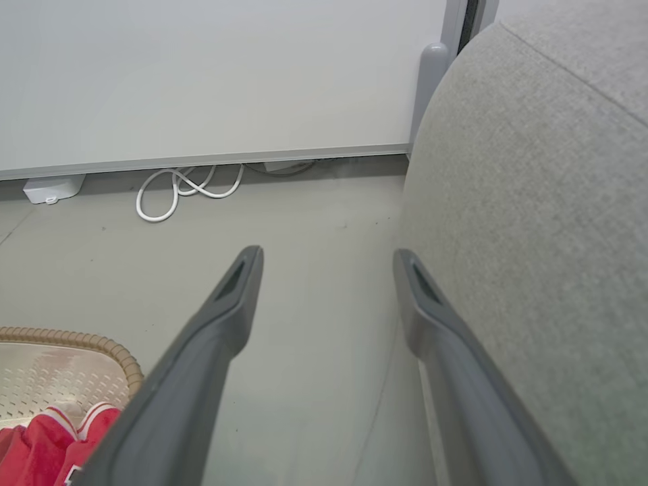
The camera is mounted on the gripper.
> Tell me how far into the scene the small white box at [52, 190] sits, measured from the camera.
64.3 centimetres.
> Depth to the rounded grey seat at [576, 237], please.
10.8 centimetres.
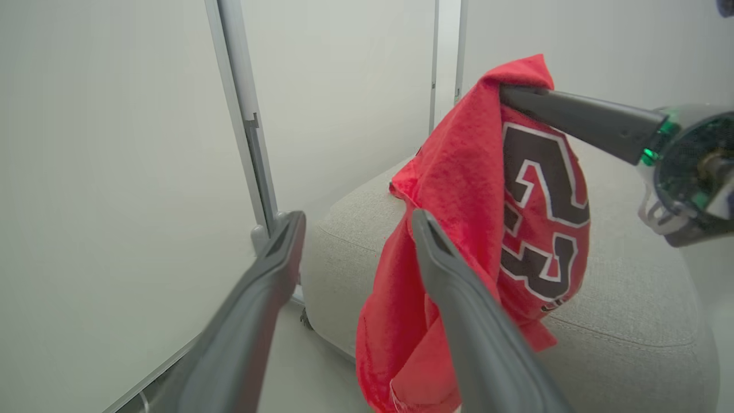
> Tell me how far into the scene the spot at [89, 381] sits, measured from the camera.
44.1 centimetres.
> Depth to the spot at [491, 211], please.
15.6 centimetres.
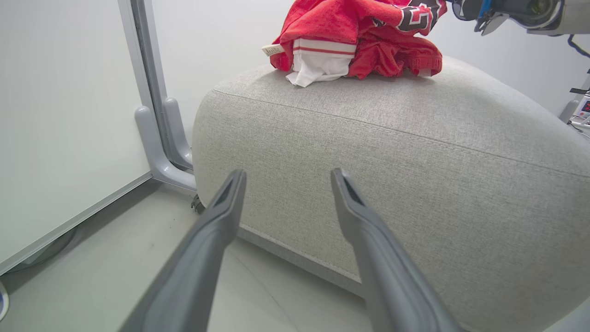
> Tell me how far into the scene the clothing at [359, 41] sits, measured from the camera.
30.3 centimetres.
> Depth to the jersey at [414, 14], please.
27.3 centimetres.
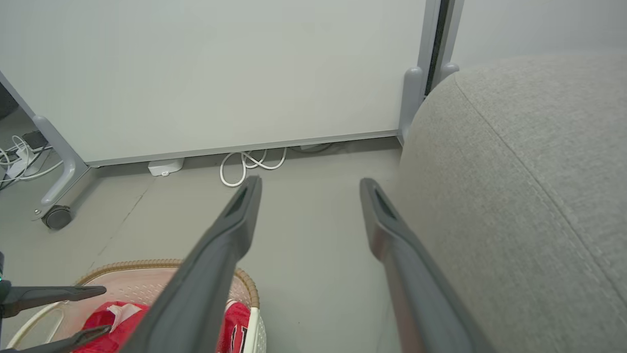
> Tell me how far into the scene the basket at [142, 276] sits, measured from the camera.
37.0 centimetres.
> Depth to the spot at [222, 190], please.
69.1 centimetres.
